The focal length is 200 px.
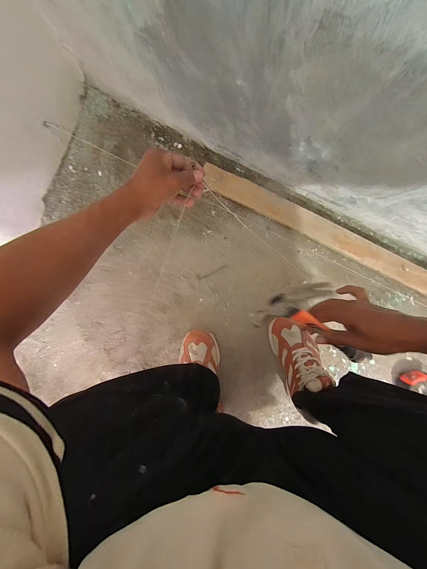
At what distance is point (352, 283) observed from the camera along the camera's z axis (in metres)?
0.535

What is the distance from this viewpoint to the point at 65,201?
51.6 cm

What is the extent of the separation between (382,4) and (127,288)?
1.928 ft

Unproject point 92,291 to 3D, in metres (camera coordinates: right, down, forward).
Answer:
(-0.333, 0.021, 0.548)

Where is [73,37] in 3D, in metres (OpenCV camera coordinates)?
(-0.243, -0.429, 0.346)

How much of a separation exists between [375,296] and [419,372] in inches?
9.79

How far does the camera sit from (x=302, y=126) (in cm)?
30.8

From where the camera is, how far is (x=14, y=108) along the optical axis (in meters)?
0.393

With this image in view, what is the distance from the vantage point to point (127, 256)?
53.7cm

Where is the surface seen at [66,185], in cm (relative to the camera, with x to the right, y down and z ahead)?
(-37.3, -25.2, 50.7)

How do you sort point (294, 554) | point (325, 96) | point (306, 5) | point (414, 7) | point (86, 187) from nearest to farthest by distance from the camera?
point (294, 554)
point (414, 7)
point (306, 5)
point (325, 96)
point (86, 187)

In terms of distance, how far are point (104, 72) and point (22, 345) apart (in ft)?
2.268

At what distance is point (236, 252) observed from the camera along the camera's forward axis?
1.755 ft

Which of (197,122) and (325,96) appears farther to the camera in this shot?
(197,122)

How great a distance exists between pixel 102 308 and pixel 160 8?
22.32 inches

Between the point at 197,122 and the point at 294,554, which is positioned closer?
the point at 294,554

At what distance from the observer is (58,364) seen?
22.55 inches

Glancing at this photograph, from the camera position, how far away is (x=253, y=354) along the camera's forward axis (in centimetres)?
56.6

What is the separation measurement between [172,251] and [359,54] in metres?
0.447

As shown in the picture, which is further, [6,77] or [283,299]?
[6,77]

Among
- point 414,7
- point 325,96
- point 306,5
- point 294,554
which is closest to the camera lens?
point 294,554

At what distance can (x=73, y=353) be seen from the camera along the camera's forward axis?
569 millimetres

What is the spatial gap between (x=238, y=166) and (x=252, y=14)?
290mm
